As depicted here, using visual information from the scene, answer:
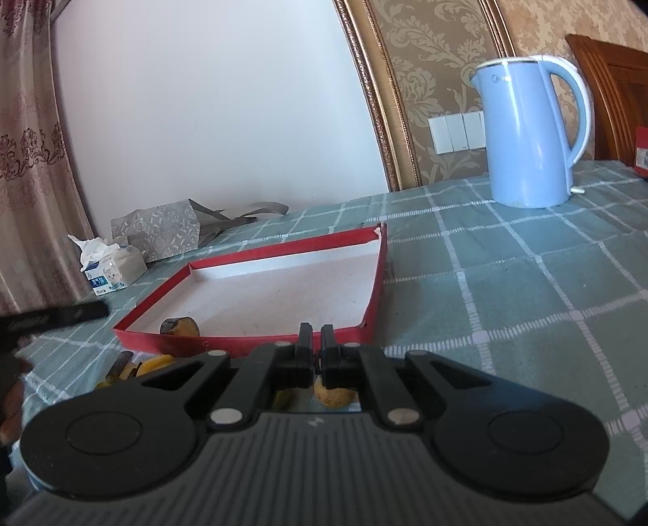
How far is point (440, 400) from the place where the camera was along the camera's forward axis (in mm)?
60

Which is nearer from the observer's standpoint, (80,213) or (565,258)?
(565,258)

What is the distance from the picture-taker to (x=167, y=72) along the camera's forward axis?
0.783 metres

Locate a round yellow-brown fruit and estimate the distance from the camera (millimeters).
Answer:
[334,396], 161 millimeters

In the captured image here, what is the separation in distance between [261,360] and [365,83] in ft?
2.292

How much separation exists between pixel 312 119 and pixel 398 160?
0.883 feet

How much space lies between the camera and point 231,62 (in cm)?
74.1

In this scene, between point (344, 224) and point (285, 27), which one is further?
point (285, 27)

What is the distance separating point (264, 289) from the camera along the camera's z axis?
37.2 centimetres

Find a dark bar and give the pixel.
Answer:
(57,316)

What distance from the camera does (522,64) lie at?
11.52 inches

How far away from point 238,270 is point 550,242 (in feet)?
1.388

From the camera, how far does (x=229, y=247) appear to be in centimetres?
59.8

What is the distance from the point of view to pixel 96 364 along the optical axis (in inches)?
11.94

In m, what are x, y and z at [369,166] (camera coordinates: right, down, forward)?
(0.153, -0.244, 0.793)

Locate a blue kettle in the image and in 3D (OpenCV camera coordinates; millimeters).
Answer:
[527, 133], at (314, -181, 337)

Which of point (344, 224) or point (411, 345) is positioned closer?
point (411, 345)

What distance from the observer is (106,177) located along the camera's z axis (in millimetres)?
1002

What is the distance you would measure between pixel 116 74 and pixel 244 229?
877 millimetres

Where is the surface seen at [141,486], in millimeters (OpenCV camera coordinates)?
(-28, 37, 32)

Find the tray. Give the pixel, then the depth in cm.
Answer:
[377,283], 25.3 cm
